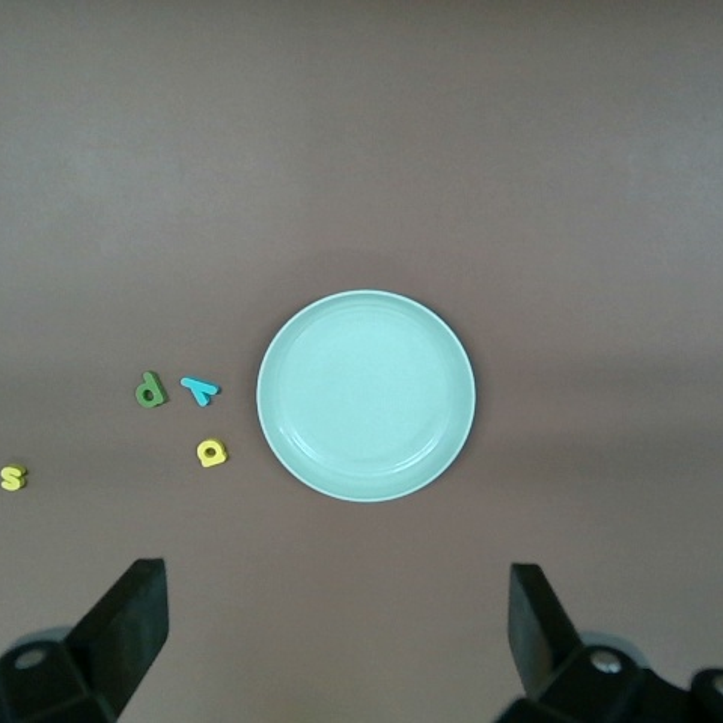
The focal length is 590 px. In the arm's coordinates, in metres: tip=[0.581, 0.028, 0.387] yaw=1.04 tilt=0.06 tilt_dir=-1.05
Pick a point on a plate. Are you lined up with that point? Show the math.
Plate: pixel (366, 383)
Going straight down, the gripper lands at: (378, 359)
Offset right in the picture: about -0.012 m
Offset up in the picture: about -0.023 m
Picture right, in the arm's axes = (cos(yaw), sin(yaw)) = (cos(1.04), sin(1.04)) = (0.506, 0.862)
Picture up, in the arm's axes = (-sin(yaw), cos(yaw)) = (-0.862, 0.506)
Move = offset right * picture right + offset up * picture up = -0.012 * (0.506, 0.862) + (-0.023) * (-0.862, 0.506) = (0.014, -0.022) m
Target = tip + move = (0.581, 0.028) + (0.014, -0.022) = (0.595, 0.006) m
Length of the move = sqrt(0.014^2 + (-0.022)^2) = 0.026 m
Lined up (within 0.02 m)? 0.026 >= 0.02, so no
